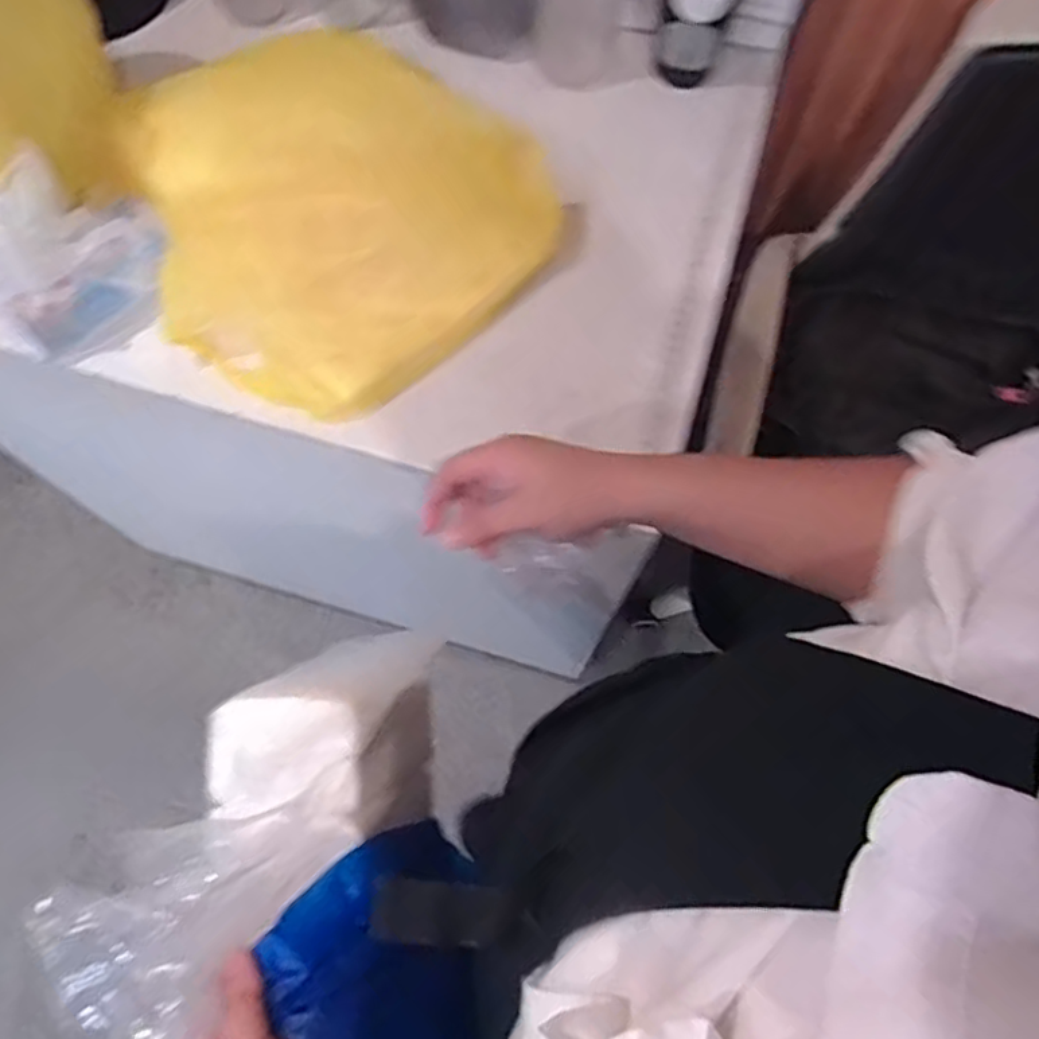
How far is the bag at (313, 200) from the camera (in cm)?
59.6
